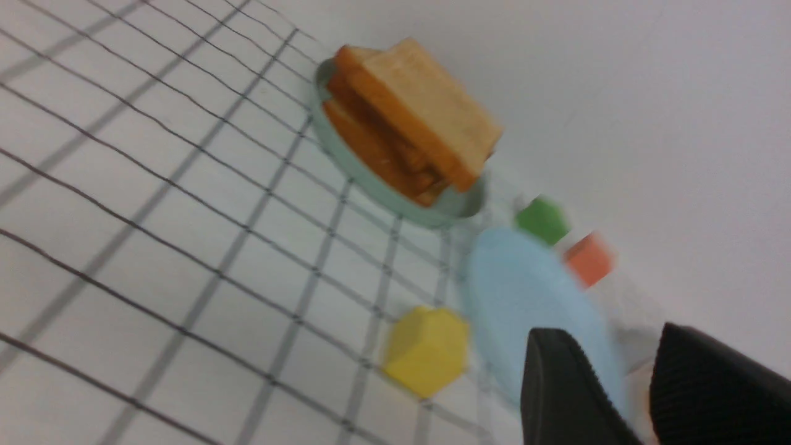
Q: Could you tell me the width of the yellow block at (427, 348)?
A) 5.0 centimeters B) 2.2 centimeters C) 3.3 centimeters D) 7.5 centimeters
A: A) 5.0 centimeters
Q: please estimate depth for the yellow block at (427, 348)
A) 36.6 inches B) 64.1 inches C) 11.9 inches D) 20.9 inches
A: C) 11.9 inches
